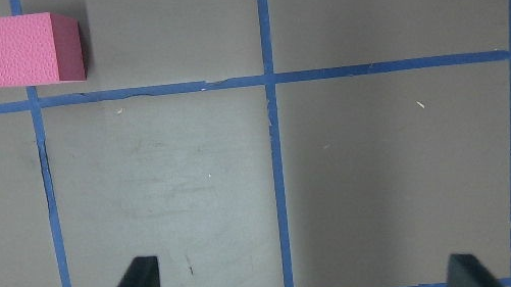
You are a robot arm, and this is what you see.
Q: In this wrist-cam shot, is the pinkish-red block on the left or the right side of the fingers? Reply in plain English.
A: Confirmed: left.
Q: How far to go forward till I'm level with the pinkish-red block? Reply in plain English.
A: Looks like 268 millimeters.
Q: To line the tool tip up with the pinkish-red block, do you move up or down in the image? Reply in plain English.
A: Up, in its own frame.
